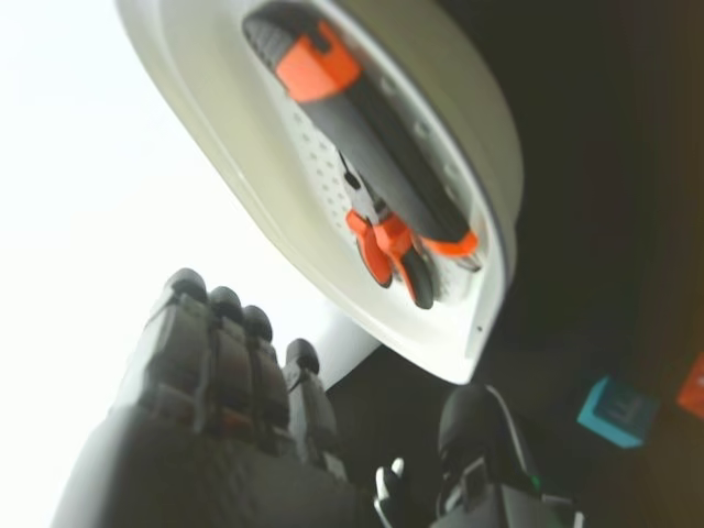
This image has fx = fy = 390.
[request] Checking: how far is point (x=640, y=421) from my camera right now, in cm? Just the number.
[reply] 21.8
